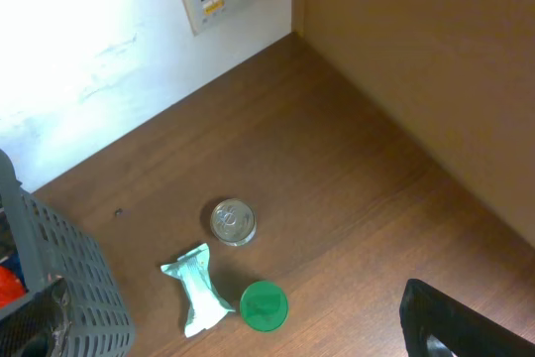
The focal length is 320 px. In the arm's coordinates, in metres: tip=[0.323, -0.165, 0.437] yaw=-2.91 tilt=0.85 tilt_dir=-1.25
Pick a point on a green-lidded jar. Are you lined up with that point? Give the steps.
Green-lidded jar: pixel (265, 300)
Where the gripper would land if it went straight down: (269, 313)
Offset right in the picture ≈ -0.006 m
Offset up in the picture ≈ 0.016 m
Picture right, in the arm's axes = (cos(yaw), sin(yaw)) = (cos(-2.91), sin(-2.91)) = (-0.973, -0.230)
Picture up, in the arm's axes = (-sin(yaw), cos(yaw)) = (0.230, -0.973)
Move = offset right × picture right + offset up × picture up = -0.006 × (-0.973, -0.230) + 0.016 × (0.230, -0.973) = (0.010, -0.014) m
New position = tip + move = (0.323, -0.165) + (0.010, -0.014) = (0.333, -0.179) m
Length of the move = √(0.010² + (-0.014)²) = 0.017 m
Lined up (within 0.02 m)? 0.017 < 0.02, so yes
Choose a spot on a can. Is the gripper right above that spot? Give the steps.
Can: pixel (234, 222)
Where the gripper would land if it went straight down: (269, 313)
Offset right in the picture ≈ -0.055 m
Offset up in the picture ≈ 0.140 m
Picture right, in the arm's axes = (cos(yaw), sin(yaw)) = (cos(-2.91), sin(-2.91)) = (-0.973, -0.230)
Picture up, in the arm's axes = (-sin(yaw), cos(yaw)) = (0.230, -0.973)
Move = offset right × picture right + offset up × picture up = -0.055 × (-0.973, -0.230) + 0.140 × (0.230, -0.973) = (0.086, -0.124) m
New position = tip + move = (0.323, -0.165) + (0.086, -0.124) = (0.409, -0.289) m
Length of the move = √(0.086² + (-0.124)²) = 0.151 m
Lined up (within 0.02 m)? 0.151 ≥ 0.02, so no
